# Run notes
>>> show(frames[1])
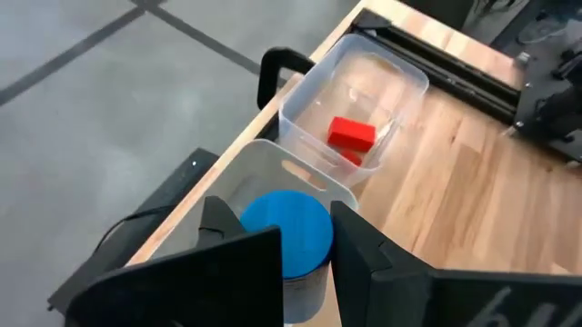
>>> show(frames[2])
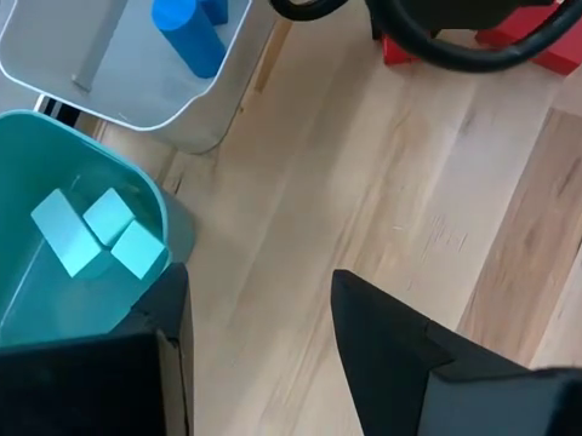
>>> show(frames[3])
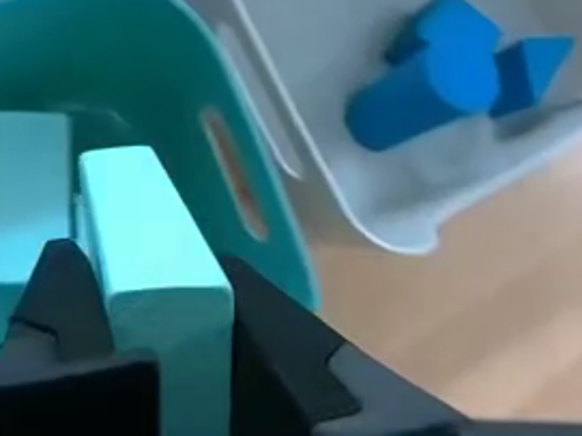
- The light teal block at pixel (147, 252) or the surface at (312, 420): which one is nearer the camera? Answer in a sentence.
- Comparing the light teal block at pixel (147, 252) with the surface at (312, 420), the nearer to the camera is the surface at (312, 420).
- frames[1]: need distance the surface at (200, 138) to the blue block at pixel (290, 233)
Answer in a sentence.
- The direct distance between the surface at (200, 138) and the blue block at pixel (290, 233) works out to 141.0 cm.
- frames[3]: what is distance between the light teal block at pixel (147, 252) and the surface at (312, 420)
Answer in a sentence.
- As the crow flies, the light teal block at pixel (147, 252) to the surface at (312, 420) is 3.4 cm.
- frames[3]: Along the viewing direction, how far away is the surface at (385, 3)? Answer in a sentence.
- The distance from the camera to the surface at (385, 3) is 33.1 cm.
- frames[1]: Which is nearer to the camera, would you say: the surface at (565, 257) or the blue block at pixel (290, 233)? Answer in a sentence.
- Out of the surface at (565, 257) and the blue block at pixel (290, 233), closest to the camera is the blue block at pixel (290, 233).
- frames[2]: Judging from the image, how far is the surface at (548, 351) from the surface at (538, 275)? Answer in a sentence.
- distance from the surface at (548, 351) to the surface at (538, 275) is roughly 4.4 cm
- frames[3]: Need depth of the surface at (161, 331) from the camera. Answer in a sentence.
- The surface at (161, 331) lies at roughly 8.1 cm from the camera.
